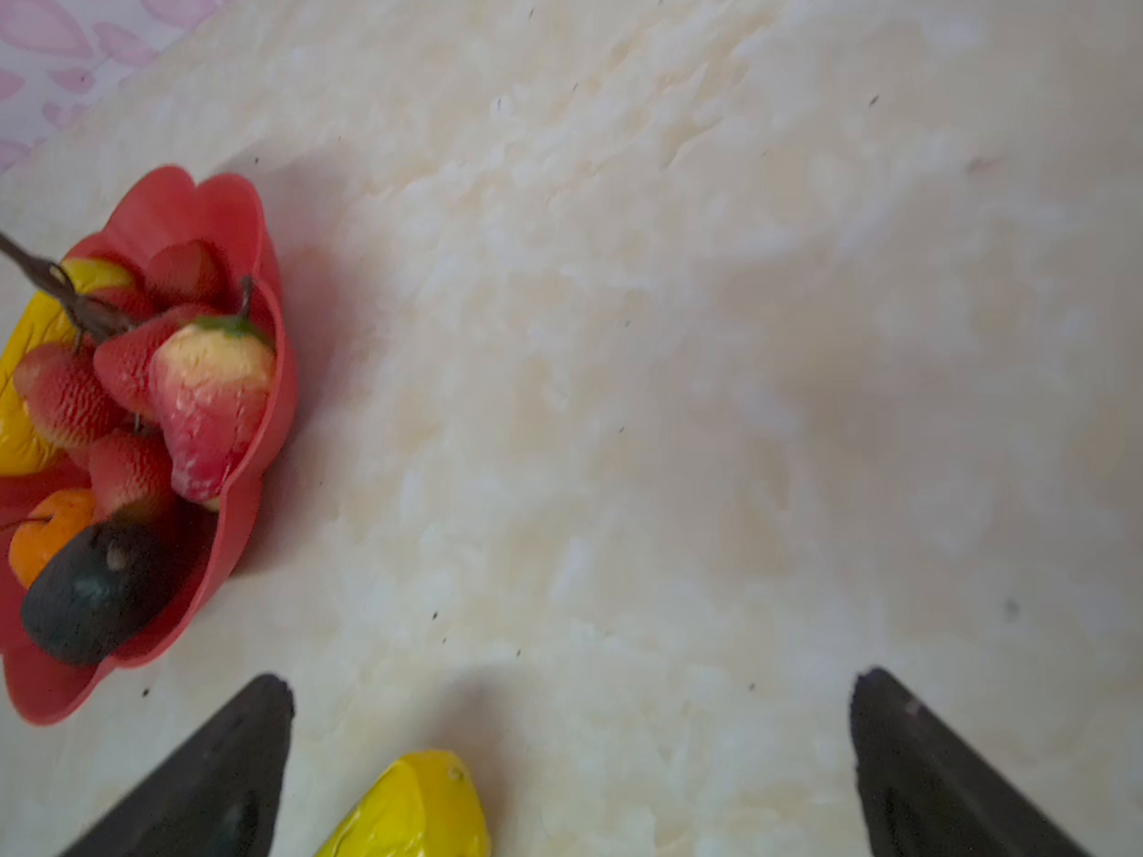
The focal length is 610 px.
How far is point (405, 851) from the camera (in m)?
0.176
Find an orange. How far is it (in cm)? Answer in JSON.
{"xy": [62, 513], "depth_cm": 31.1}
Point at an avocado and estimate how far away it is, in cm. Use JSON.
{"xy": [105, 586], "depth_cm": 23.9}
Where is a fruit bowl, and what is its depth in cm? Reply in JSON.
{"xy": [171, 210], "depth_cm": 33.8}
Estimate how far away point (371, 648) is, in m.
0.251
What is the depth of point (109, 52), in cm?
54.3
